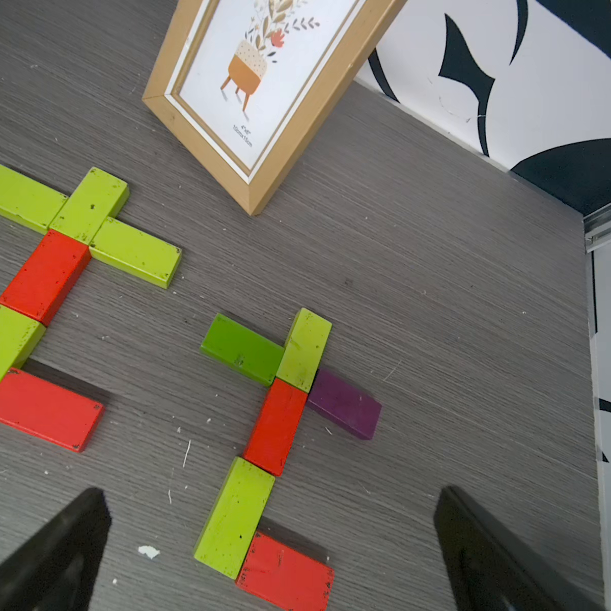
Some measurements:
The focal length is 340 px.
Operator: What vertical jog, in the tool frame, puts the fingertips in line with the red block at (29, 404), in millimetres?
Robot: Down by 55 millimetres
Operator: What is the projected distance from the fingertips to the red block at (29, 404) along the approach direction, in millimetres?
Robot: 100 millimetres
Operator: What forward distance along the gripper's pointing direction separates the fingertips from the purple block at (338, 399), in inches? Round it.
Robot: 6 inches
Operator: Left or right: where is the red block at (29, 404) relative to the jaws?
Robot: Left
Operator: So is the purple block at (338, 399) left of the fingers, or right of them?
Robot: Right
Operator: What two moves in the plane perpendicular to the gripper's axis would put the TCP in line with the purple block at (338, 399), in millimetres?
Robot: Right by 45 millimetres; down by 91 millimetres
